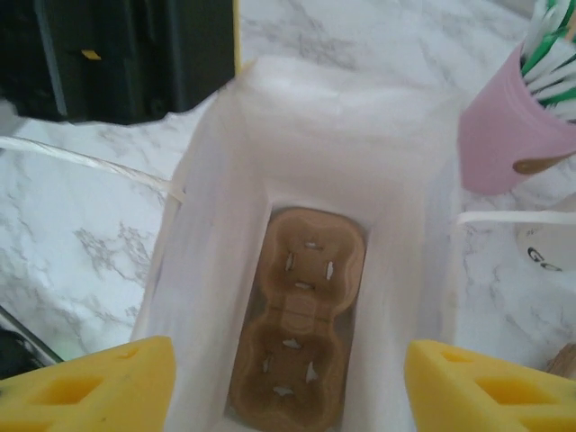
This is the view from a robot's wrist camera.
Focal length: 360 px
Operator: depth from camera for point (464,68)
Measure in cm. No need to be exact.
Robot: approximately 47 centimeters
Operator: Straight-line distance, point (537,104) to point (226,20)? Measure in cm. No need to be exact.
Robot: approximately 26 centimeters
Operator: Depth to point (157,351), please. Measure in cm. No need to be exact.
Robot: approximately 8 centimeters
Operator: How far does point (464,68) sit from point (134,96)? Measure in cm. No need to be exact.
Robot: approximately 48 centimeters
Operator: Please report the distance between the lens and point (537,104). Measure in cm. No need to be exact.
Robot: approximately 28 centimeters
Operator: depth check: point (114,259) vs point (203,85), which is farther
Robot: point (114,259)
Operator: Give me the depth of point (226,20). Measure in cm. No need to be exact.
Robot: approximately 15 centimeters
